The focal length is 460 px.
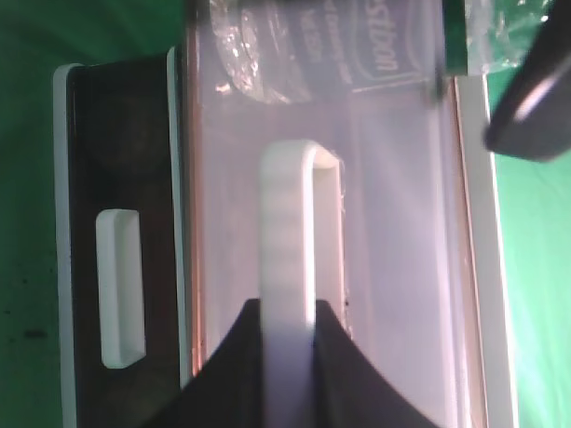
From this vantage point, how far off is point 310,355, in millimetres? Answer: 97 millimetres.
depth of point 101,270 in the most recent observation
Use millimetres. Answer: 269 millimetres.
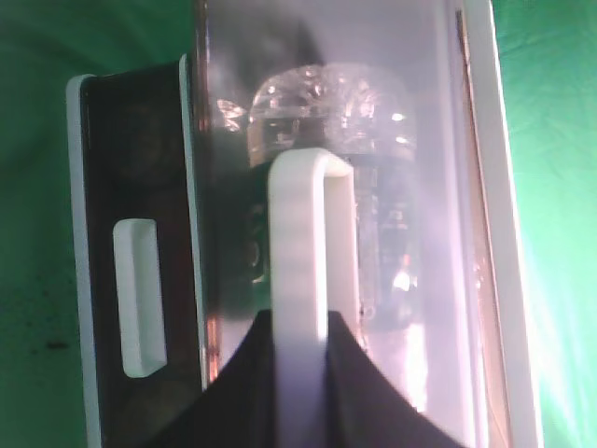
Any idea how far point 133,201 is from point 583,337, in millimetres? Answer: 409 millimetres.
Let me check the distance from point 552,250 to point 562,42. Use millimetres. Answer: 201 millimetres.
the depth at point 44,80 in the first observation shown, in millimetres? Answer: 345 millimetres.
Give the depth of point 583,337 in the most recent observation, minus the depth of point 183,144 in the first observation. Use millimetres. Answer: 151 millimetres.
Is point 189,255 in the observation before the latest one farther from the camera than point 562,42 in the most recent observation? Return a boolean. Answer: False
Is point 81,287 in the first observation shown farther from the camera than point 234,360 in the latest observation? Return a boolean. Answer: True
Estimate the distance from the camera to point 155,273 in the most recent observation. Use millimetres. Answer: 289 millimetres.
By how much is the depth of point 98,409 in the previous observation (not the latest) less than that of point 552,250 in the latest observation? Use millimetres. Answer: 125 millimetres.
